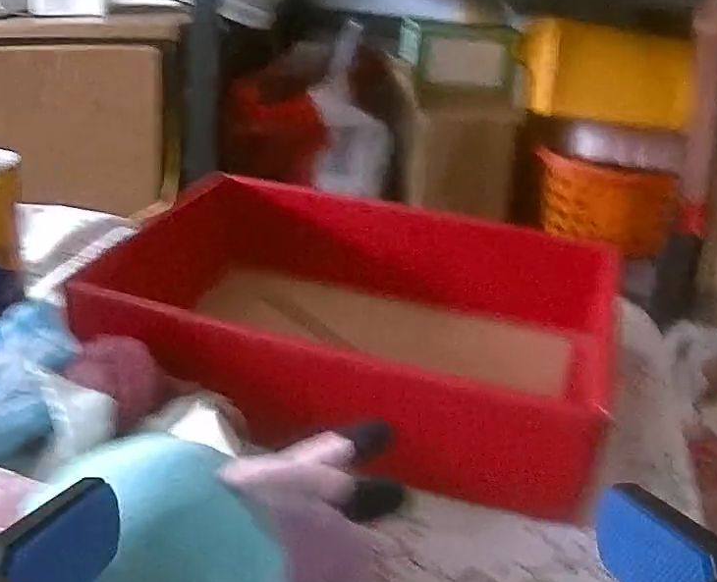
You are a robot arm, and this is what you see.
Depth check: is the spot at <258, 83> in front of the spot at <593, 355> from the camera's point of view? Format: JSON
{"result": false}

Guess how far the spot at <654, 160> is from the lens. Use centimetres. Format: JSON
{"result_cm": 86.9}

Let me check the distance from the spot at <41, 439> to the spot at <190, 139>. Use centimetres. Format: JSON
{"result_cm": 59.7}

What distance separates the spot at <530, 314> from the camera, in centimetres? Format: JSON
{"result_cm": 48.9}

